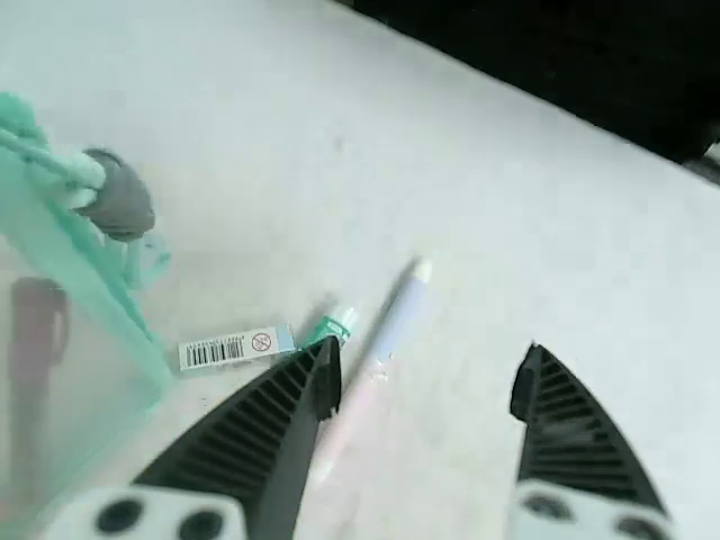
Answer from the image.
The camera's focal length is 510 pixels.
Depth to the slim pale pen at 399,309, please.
About 31.6 cm.
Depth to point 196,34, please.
About 37.5 cm.
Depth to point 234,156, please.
About 34.0 cm.
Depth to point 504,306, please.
About 33.2 cm.
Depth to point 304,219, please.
About 33.0 cm.
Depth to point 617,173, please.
About 38.9 cm.
